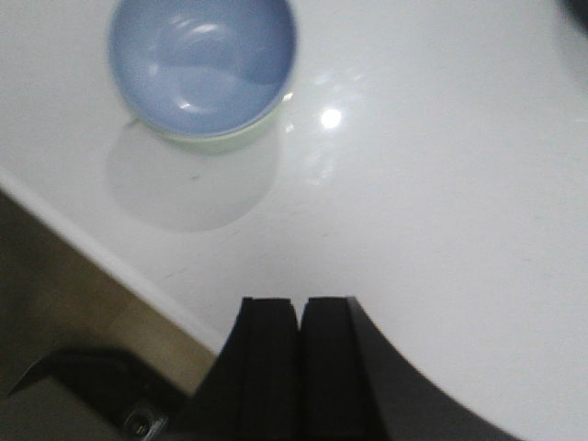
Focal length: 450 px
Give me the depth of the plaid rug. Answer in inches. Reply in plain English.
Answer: I don't see a plaid rug.
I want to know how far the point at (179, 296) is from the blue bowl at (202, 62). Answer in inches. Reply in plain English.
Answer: A straight line from the point at (179, 296) to the blue bowl at (202, 62) would be 8.0 inches long.
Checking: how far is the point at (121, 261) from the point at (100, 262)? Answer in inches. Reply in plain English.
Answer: Between the point at (121, 261) and the point at (100, 262), the distance is 0.6 inches.
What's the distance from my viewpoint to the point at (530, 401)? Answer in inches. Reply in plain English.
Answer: The distance between the camera and the point at (530, 401) comes out to 12.5 inches.
